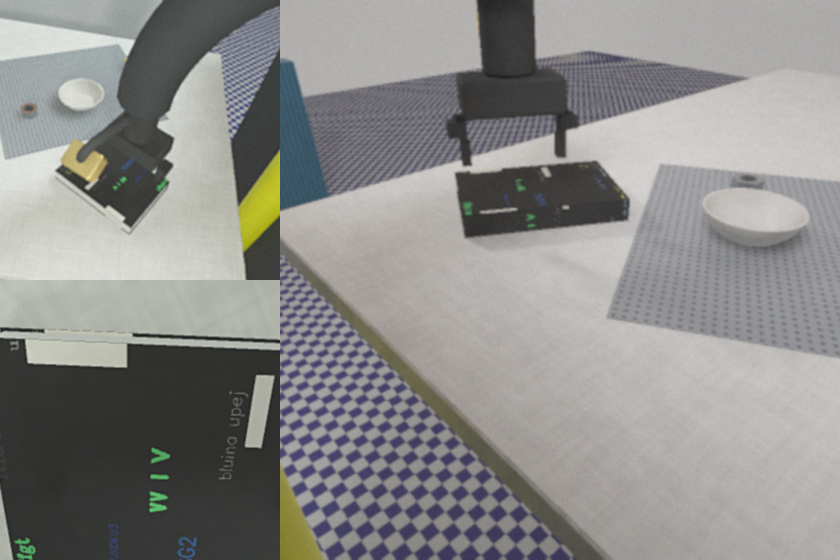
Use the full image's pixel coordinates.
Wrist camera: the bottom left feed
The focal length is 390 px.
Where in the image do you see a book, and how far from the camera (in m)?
[205, 458], 0.156 m

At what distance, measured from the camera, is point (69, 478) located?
0.537 feet

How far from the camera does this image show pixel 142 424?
153 mm

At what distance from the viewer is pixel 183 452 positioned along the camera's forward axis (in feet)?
0.512

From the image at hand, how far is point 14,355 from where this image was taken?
0.483 ft

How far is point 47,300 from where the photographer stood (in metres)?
0.165

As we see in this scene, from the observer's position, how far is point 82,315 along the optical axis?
0.544ft

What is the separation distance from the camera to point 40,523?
0.173 metres
